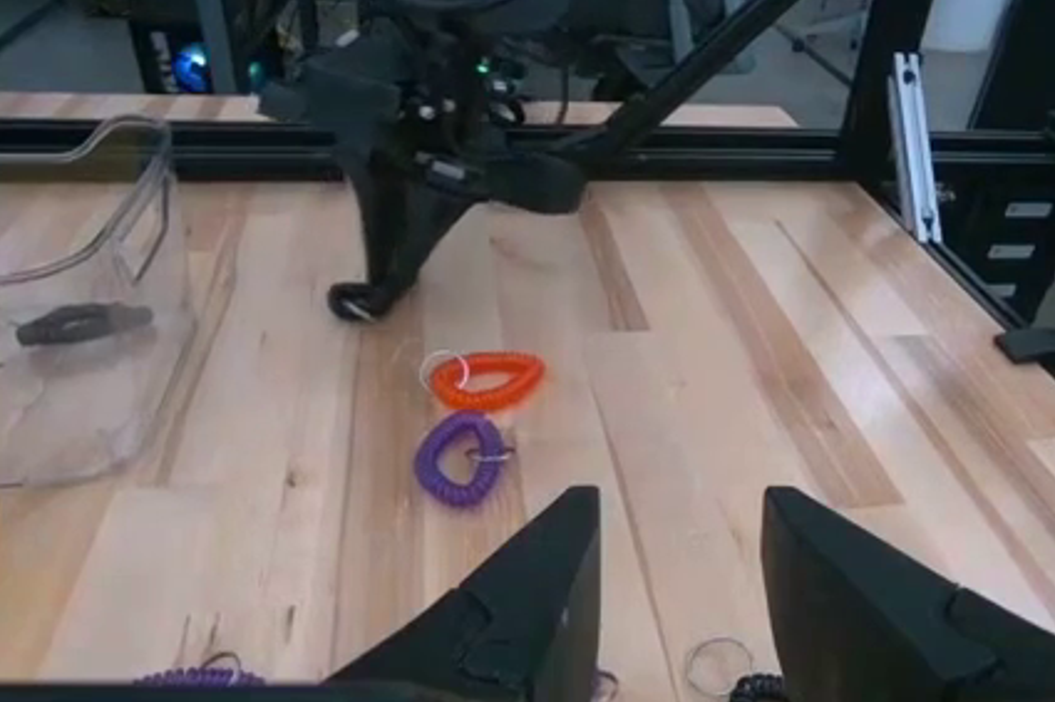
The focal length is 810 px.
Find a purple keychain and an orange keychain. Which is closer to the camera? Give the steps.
Purple keychain: pixel (467, 425), depth: about 39.7 cm
Orange keychain: pixel (522, 365), depth: about 43.7 cm
Comparison: 39.7 < 43.7
Closer: purple keychain
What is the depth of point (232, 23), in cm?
173.7
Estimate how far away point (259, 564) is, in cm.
32.7
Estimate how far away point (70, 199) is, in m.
0.560
